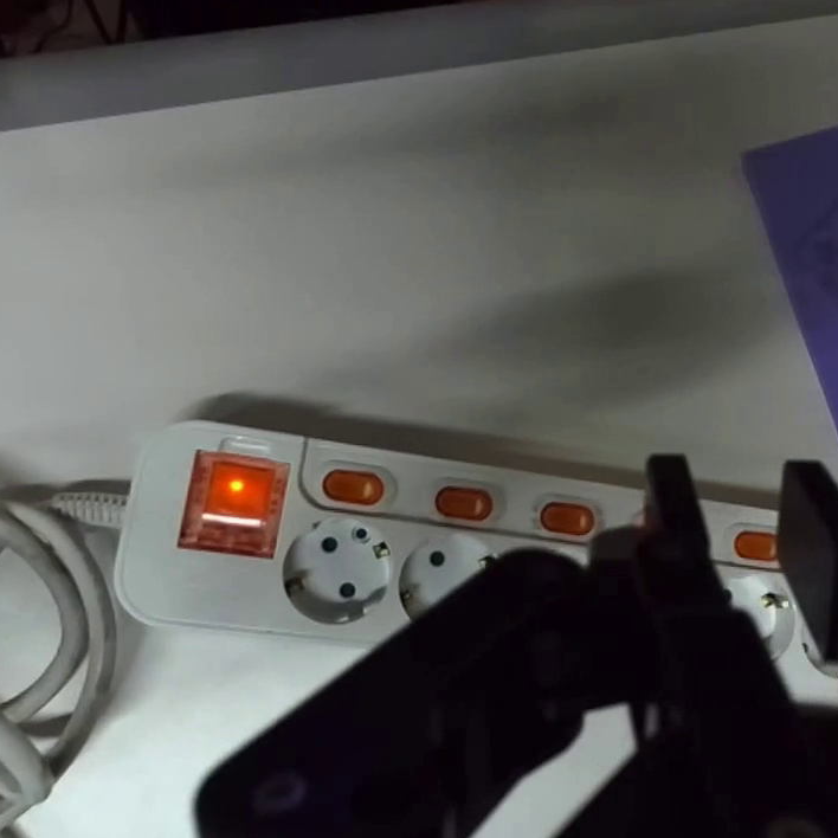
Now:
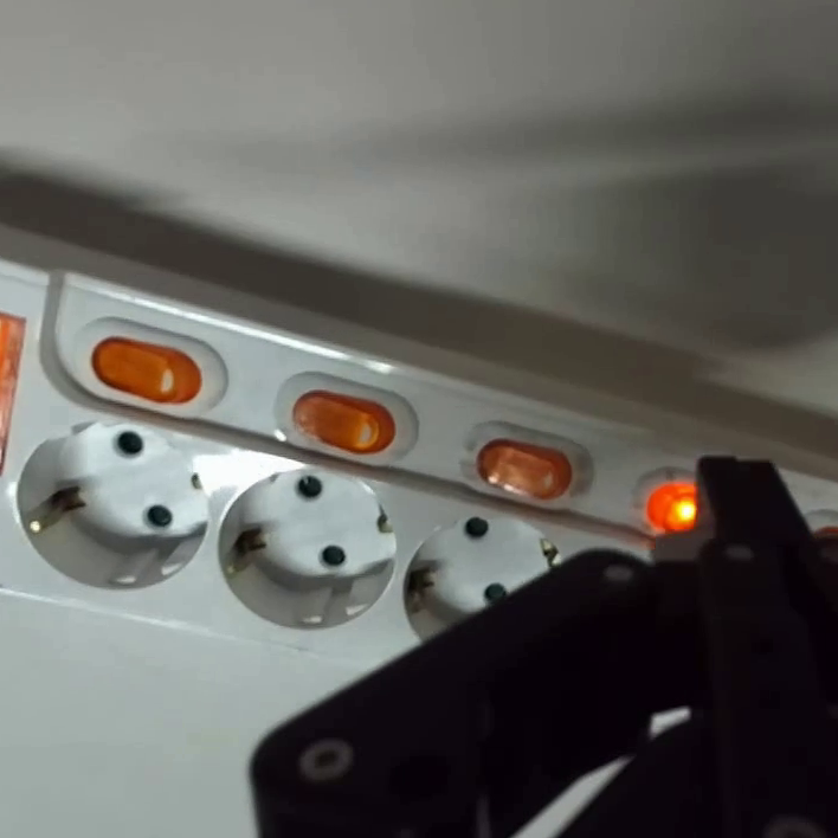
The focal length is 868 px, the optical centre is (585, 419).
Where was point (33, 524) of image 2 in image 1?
[292, 587]
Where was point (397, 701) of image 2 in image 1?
on the gripper
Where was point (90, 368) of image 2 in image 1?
[322, 490]
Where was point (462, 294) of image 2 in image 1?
[505, 440]
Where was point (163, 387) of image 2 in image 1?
[364, 495]
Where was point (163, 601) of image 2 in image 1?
[370, 627]
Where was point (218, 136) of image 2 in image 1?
[361, 369]
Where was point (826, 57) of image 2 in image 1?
[679, 290]
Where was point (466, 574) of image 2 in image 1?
hidden
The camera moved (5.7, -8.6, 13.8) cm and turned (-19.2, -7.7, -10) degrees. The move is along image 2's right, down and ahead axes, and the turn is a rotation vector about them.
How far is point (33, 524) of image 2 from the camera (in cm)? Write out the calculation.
In image 1: (292, 587)
Lens distortion: small
With the camera's turn undone = (292, 587) rotated by (19.2, 7.7, 10) degrees = (419, 252)
Disparity in x = 419 - 33 = 386 px
Pixels from centre = 419 - 585 = -166 px
Depth = (focal length × move right - pixels from centre × move ahead) / disparity = (868 × 5.7 - (-166) × 13.8) / 386 = (4947.6 - (-2290.8)) / 386 = 7238.4 / 386 = 18.8 cm
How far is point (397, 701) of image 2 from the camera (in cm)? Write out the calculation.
In image 1: it moves with the camera, so can't triangulate
Depth by eye ≈ 9.4 cm
